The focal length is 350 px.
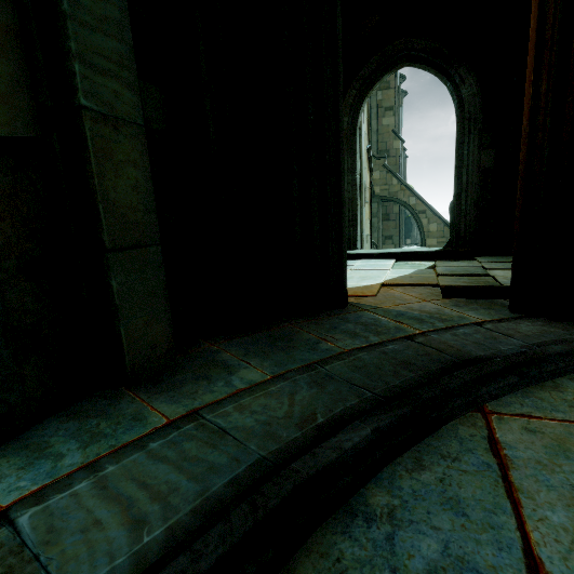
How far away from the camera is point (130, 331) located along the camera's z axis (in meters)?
2.33

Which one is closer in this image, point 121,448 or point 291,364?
point 121,448

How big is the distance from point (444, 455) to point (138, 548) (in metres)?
1.28

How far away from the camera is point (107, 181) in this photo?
2.18m

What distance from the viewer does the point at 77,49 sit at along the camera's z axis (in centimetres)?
200

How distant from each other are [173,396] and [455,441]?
1.62m

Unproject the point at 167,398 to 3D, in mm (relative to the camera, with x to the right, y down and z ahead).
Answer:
(-738, 694, 2147)

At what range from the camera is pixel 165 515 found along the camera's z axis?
126cm

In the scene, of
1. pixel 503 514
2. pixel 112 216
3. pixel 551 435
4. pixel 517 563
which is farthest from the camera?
pixel 112 216

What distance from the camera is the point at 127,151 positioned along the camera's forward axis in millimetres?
2320

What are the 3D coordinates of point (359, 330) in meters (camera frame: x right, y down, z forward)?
(0.68, 0.41, 3.19)

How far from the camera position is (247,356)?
108 inches

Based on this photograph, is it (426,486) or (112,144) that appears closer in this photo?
(426,486)

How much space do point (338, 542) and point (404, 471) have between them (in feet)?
1.49

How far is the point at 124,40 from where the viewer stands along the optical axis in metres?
2.31

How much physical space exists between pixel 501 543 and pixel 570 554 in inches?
7.9

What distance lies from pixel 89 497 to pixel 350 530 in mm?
1026

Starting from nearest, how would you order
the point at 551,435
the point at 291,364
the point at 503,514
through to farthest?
the point at 503,514 → the point at 551,435 → the point at 291,364

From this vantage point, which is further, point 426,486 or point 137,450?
point 137,450

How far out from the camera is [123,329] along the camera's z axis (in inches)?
89.9

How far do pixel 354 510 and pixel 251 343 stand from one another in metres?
1.88

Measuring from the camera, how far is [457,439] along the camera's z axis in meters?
1.64

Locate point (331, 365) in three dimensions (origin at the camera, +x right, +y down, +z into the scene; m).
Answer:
(0.32, 0.57, 2.45)
